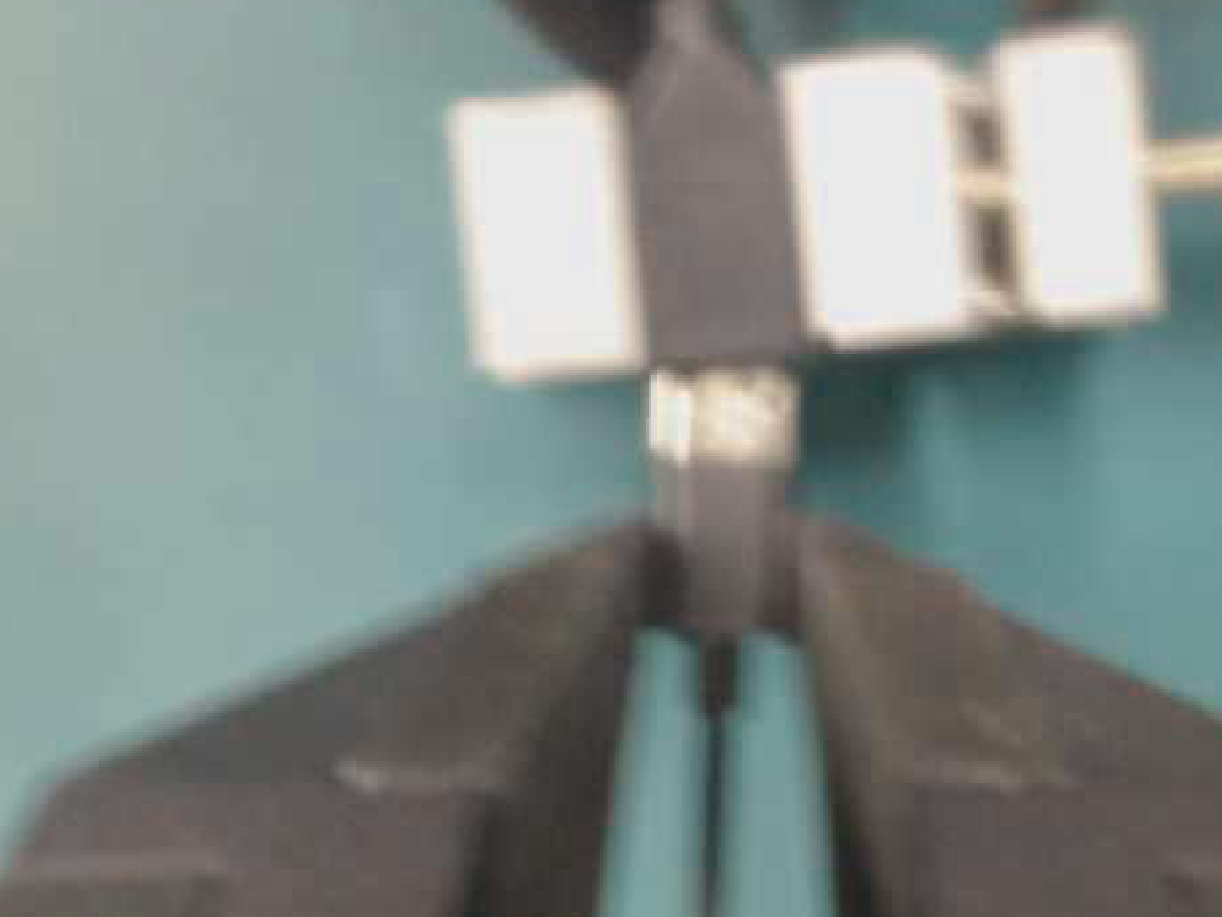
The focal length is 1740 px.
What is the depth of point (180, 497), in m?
0.207
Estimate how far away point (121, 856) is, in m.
0.080
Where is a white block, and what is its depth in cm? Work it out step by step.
Location: (537, 162)
Edge pixels: (533, 96), (561, 376)
Size in pixels = √((561 - 533)² + (376 - 96)²) = 281 px
Actual size ≈ 3.0 cm
Depth = focal length · actual size / size in pixels = 1740 · 3.0 / 281 = 18.6 cm
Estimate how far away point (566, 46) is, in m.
0.186
